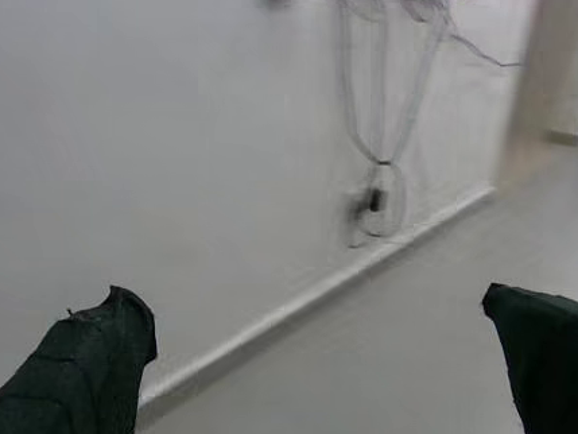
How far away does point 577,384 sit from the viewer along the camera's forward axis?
0.255 feet

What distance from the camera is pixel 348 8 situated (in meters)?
1.200

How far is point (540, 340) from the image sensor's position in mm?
87

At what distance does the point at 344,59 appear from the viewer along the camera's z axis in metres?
1.243

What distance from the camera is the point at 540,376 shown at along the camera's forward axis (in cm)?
8.7

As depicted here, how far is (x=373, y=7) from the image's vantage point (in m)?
1.267

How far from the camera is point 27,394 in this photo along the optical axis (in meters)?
0.068

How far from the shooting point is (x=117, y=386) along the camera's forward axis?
0.084m
